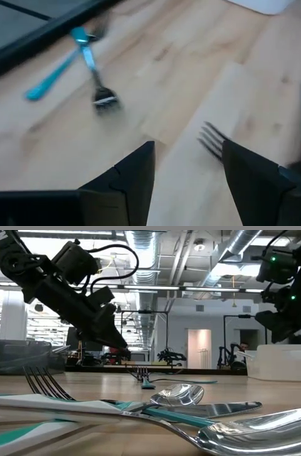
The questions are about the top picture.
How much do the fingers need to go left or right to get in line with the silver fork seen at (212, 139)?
Close to 3.0 centimeters to the right.
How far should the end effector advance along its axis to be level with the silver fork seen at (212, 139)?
I'd say 7.9 centimeters.
